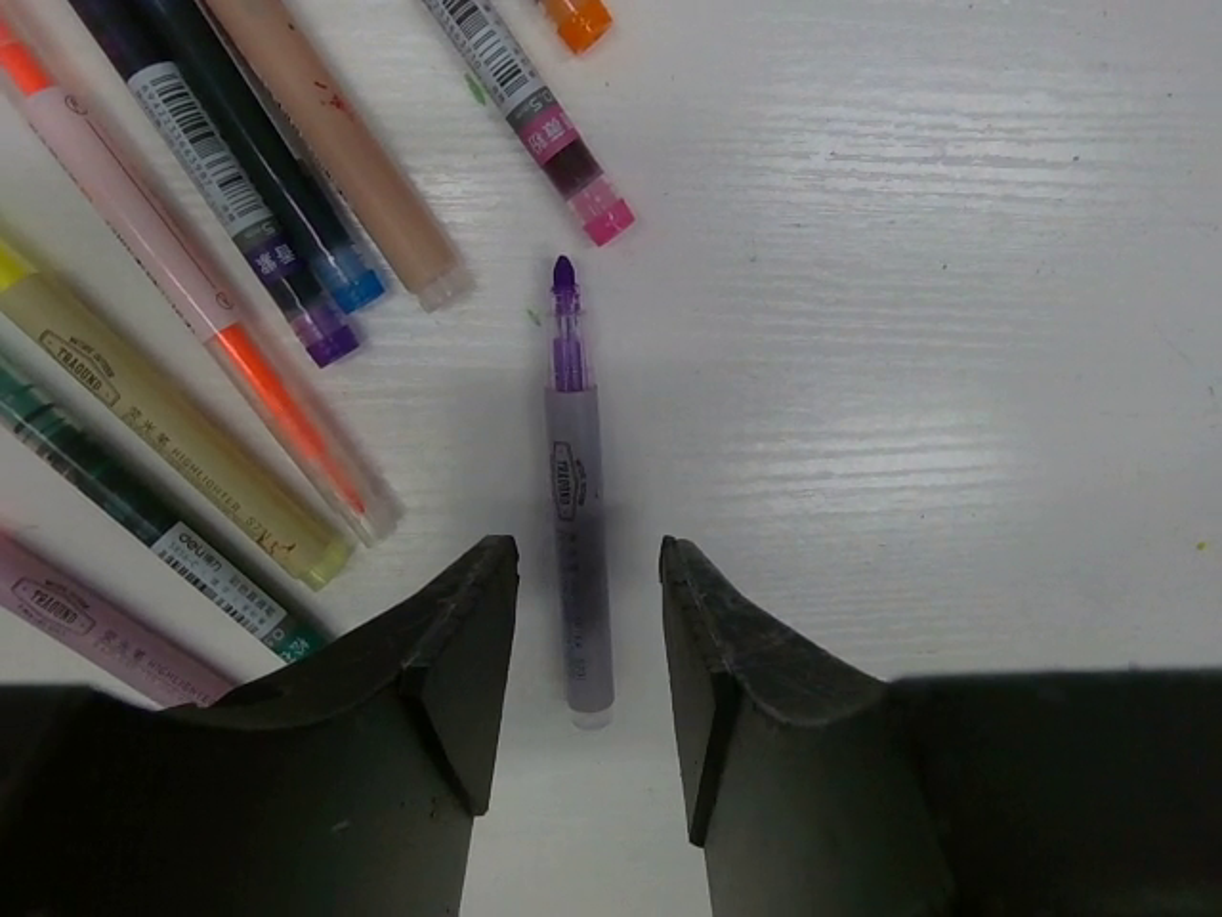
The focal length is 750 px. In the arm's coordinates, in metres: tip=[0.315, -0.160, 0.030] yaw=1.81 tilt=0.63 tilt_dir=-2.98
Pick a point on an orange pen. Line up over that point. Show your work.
Orange pen: pixel (176, 262)
Spot straight below the gripper: (586, 530)
Offset right in the picture ≈ -0.076 m
Offset up in the picture ≈ 0.057 m
Picture right, in the arm's axes = (cos(yaw), sin(yaw)) = (cos(1.81), sin(1.81)) = (-0.237, 0.972)
Picture up, in the arm's axes = (-sin(yaw), cos(yaw)) = (-0.972, -0.237)
Move = offset right × picture right + offset up × picture up = -0.076 × (-0.237, 0.972) + 0.057 × (-0.972, -0.237) = (-0.037, -0.087) m
Target = tip + move = (0.315, -0.160) + (-0.037, -0.087) = (0.278, -0.247) m
Distance to move = √((-0.037)² + (-0.087)²) = 0.095 m
Lined up to begin with (within 0.02 m)? 0.095 ≥ 0.02, so no
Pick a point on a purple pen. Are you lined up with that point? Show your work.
Purple pen: pixel (575, 440)
Spot straight below the gripper: (586, 530)
Offset right in the picture ≈ -0.001 m
Offset up in the picture ≈ 0.021 m
Picture right, in the arm's axes = (cos(yaw), sin(yaw)) = (cos(1.81), sin(1.81)) = (-0.237, 0.972)
Picture up, in the arm's axes = (-sin(yaw), cos(yaw)) = (-0.972, -0.237)
Move = offset right × picture right + offset up × picture up = -0.001 × (-0.237, 0.972) + 0.021 × (-0.972, -0.237) = (-0.020, -0.006) m
Target = tip + move = (0.315, -0.160) + (-0.020, -0.006) = (0.295, -0.166) m
Distance to move = √((-0.020)² + (-0.006)²) = 0.021 m
Lined up (within 0.02 m)? 0.021 ≥ 0.02, so no
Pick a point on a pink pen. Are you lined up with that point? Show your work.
Pink pen: pixel (69, 612)
Spot straight below the gripper: (586, 530)
Offset right in the picture ≈ -0.111 m
Offset up in the picture ≈ -0.016 m
Picture right, in the arm's axes = (cos(yaw), sin(yaw)) = (cos(1.81), sin(1.81)) = (-0.237, 0.972)
Picture up, in the arm's axes = (-sin(yaw), cos(yaw)) = (-0.972, -0.237)
Move = offset right × picture right + offset up × picture up = -0.111 × (-0.237, 0.972) + (-0.016) × (-0.972, -0.237) = (0.042, -0.104) m
Target = tip + move = (0.315, -0.160) + (0.042, -0.104) = (0.357, -0.264) m
Distance to move = √(0.042² + (-0.104)²) = 0.112 m
Lined up (within 0.02 m)? 0.112 ≥ 0.02, so no
